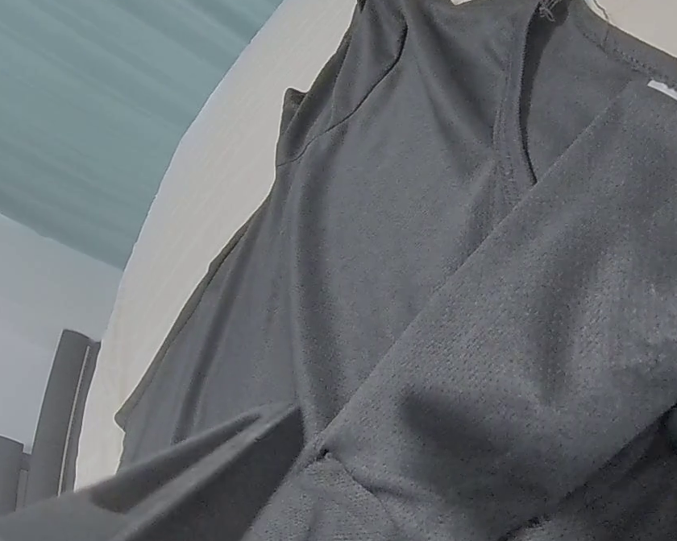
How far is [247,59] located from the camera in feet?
3.31

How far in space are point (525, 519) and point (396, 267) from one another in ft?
0.35

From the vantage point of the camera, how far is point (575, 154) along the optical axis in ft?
0.37

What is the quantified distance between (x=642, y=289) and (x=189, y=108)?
1.95 meters

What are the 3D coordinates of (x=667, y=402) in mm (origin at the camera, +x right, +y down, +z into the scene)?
(70, 33, 74)

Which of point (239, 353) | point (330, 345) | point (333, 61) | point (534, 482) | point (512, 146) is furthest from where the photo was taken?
point (333, 61)

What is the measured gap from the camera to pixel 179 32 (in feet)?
4.87

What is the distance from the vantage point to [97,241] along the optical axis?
243.4cm

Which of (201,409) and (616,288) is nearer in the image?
(616,288)

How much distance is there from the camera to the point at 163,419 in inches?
14.66

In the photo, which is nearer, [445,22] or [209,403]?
[445,22]

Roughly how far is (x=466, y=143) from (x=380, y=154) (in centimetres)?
6.6

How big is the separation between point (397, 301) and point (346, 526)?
0.292ft

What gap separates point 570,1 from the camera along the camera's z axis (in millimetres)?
137

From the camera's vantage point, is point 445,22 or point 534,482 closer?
point 534,482

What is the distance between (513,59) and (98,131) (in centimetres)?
213.4

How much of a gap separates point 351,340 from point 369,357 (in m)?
0.01

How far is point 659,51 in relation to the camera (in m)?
0.10

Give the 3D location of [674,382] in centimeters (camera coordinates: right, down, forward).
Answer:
(7.3, 2.9, 7.4)

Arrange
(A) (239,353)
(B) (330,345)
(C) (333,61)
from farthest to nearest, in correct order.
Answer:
(C) (333,61), (A) (239,353), (B) (330,345)

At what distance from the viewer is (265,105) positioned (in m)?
0.53

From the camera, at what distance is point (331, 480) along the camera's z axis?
16.6 cm

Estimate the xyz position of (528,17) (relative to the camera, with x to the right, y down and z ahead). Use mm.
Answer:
(78, -110, 147)
